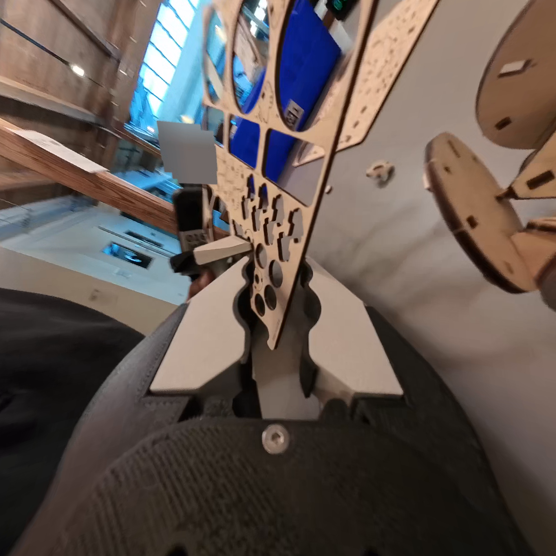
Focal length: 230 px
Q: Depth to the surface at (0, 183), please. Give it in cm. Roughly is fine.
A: 319
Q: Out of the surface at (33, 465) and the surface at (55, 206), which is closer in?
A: surface at (33, 465)
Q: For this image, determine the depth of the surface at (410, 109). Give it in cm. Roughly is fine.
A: 18
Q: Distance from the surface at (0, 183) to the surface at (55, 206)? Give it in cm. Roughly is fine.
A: 105
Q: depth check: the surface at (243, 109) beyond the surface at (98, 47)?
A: No
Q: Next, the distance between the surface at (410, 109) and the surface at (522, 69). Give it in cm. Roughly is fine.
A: 14
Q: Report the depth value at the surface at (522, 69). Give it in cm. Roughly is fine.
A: 6
